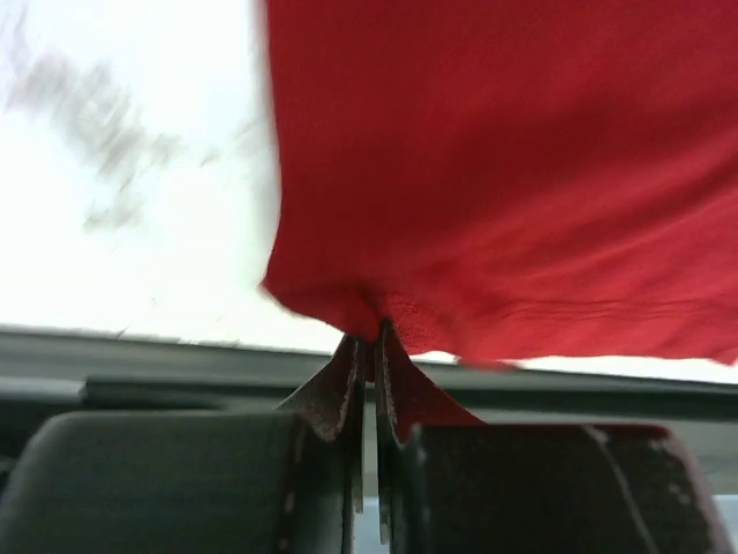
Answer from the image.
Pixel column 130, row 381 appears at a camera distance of 16.4 cm.
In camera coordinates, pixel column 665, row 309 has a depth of 16.0 cm.
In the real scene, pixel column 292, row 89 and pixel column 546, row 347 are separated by 13.1 cm, point to point.
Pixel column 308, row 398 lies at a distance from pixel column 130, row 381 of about 11.0 cm.
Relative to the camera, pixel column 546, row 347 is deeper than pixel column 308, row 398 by 8.4 cm.
